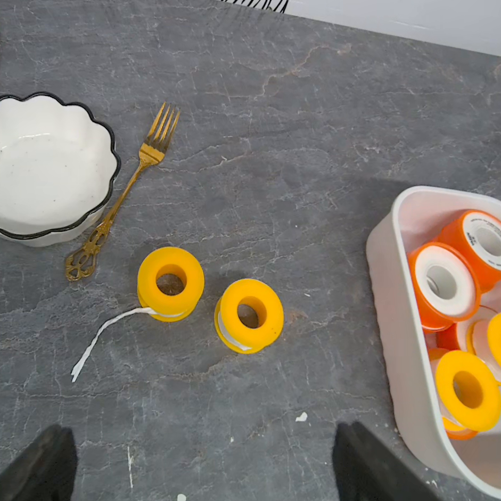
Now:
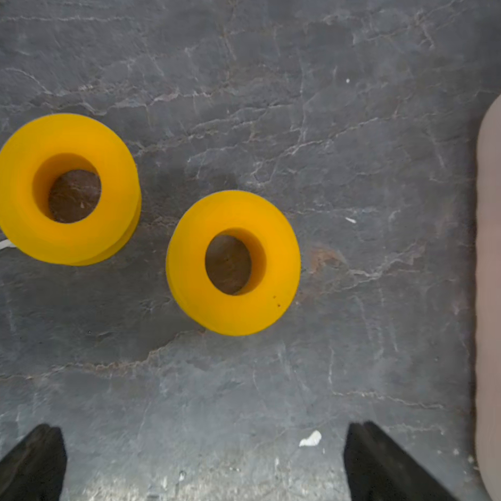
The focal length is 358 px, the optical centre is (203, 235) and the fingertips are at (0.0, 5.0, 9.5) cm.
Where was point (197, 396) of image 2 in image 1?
[236, 392]
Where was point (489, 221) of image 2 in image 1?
[377, 292]
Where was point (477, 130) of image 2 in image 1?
[365, 247]
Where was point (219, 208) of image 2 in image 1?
[241, 287]
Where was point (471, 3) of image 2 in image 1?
[353, 187]
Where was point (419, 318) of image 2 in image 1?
[352, 346]
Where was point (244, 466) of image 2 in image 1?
[266, 433]
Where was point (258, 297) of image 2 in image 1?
[264, 329]
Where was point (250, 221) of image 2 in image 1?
[257, 293]
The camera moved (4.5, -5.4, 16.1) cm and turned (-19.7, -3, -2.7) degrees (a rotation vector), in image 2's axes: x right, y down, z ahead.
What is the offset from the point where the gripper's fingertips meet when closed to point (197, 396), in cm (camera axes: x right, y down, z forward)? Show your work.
In image 1: (236, 392)
Lens distortion: small
Without the rotation = (236, 392) rotated by (19.7, 3, 2.7) degrees = (248, 262)
Disparity in y = 262 - 396 = -134 px
Pixels from centre = 262 - 235 = 27 px
Depth = (focal length × move down - pixels from centre × move ahead) / disparity = (358 × (-5.4) - 27 × 16.1) / (-134) = (-1933.2 - 434.7) / (-134) = -2367.9 / (-134) = 17.7 cm
Right of the camera ≈ -0.3 cm
Down from the camera ≈ 7.4 cm
From the fingertips = (right, down, depth) - fingertips = (-0.3, 7.4, 17.7) - (0.0, 5.0, 9.5) = (-0.3, 2.4, 8.2) cm
Would the fingertips close on that exact spot? no
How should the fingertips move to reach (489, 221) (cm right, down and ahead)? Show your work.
In image 1: (377, 292)
Lens distortion: small
Without the rotation = (377, 292) rotated by (19.7, 3, 2.7) degrees = (401, 176)
Disparity in x = 401 - 489 = -88 px
Pixels from centre = 401 - 203 = 198 px
Depth = (focal length × move right - pixels from centre × move ahead) / disparity = (358 × 4.5 - 198 × 16.1) / (-88) = (1611 - 3187.8) / (-88) = -1576.8 / (-88) = 17.9 cm
Right of the camera = (x - centre x) × depth / focal length = (489 - 203) × 17.9 / 358 = 14.3 cm
Down from the camera = (y - centre y) × depth / focal length = (221 - 235) × 17.9 / 358 = -0.7 cm
From the fingertips = (right, down, depth) - fingertips = (14.3, -0.7, 17.9) - (0.0, 5.0, 9.5) = (14.3, -5.7, 8.4) cm
Would the fingertips close on that exact spot? no
